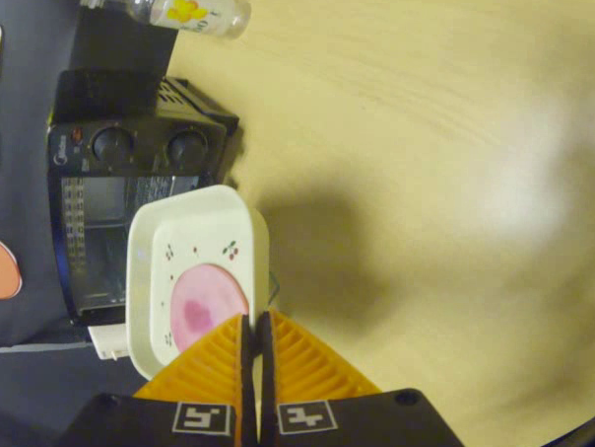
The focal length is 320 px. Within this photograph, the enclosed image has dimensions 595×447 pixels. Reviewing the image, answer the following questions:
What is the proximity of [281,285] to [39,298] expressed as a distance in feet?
2.925

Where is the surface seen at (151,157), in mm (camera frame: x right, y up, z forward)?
(-137, 70, 270)

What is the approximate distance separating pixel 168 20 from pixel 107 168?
0.191 meters

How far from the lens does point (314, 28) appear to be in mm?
231

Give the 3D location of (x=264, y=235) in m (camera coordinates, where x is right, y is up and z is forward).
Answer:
(-0.016, -0.007, 0.157)

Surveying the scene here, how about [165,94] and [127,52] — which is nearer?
[165,94]

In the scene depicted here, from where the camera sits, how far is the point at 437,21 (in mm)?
154

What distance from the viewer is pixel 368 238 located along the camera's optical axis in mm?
231

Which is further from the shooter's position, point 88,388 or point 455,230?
point 88,388

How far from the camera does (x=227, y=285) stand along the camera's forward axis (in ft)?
0.545

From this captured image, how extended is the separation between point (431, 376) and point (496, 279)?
3.82 inches

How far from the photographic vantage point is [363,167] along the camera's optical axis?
227 millimetres

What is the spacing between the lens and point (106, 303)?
0.402 metres

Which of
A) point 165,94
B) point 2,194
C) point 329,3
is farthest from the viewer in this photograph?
point 2,194

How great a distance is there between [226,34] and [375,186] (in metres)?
0.267

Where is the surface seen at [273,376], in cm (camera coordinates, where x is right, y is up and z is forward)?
(-0.6, -5.9, 9.5)

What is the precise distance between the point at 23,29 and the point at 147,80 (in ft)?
1.185

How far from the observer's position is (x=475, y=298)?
173mm

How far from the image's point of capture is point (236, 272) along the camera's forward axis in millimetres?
166

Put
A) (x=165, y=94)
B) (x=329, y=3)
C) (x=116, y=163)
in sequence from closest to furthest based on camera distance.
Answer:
(x=329, y=3) < (x=116, y=163) < (x=165, y=94)

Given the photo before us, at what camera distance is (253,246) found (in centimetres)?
14.6

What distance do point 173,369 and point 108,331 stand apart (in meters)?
0.708

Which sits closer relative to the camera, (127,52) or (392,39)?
(392,39)
